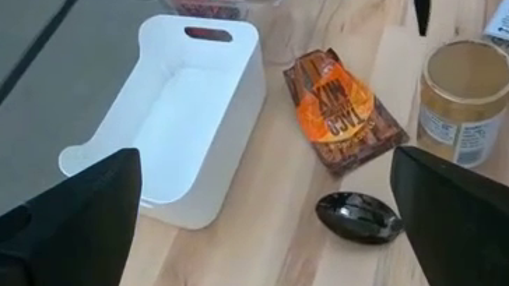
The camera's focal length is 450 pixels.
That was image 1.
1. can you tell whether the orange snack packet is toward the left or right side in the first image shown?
Right.
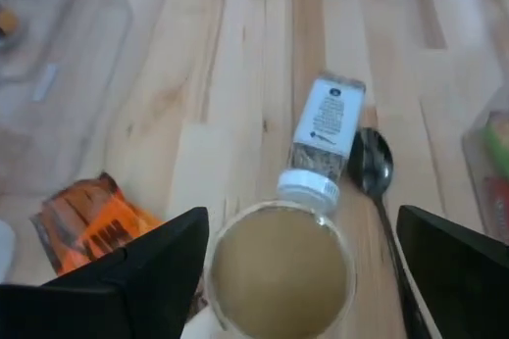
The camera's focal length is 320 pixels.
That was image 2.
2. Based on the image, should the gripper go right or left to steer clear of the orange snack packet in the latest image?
Right.
